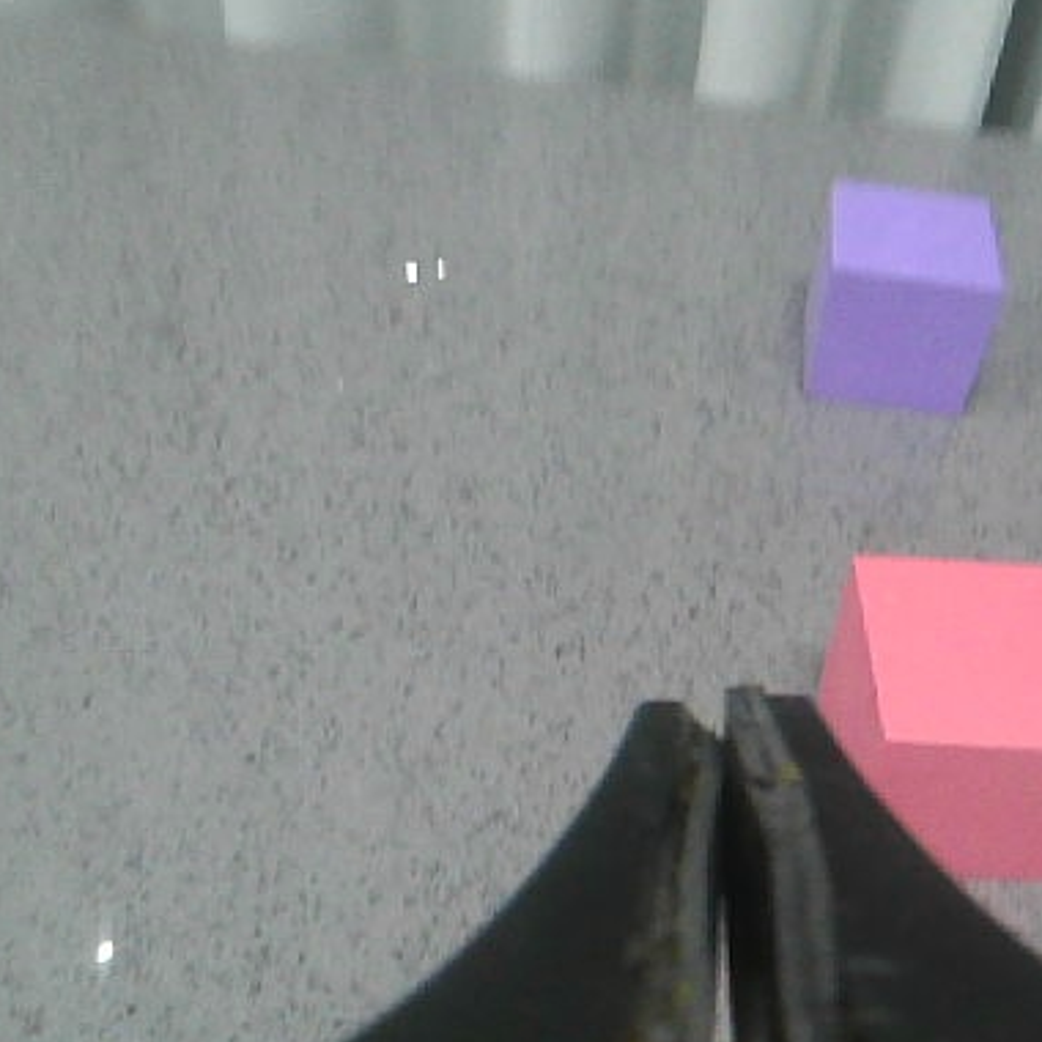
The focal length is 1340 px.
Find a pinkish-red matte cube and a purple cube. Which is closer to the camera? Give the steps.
Pinkish-red matte cube: pixel (969, 706), depth ≈ 32.3 cm
Purple cube: pixel (909, 294), depth ≈ 46.6 cm
Comparison: 32.3 < 46.6
Answer: pinkish-red matte cube
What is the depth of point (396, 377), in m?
0.479
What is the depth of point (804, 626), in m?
0.416
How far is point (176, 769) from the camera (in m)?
0.354
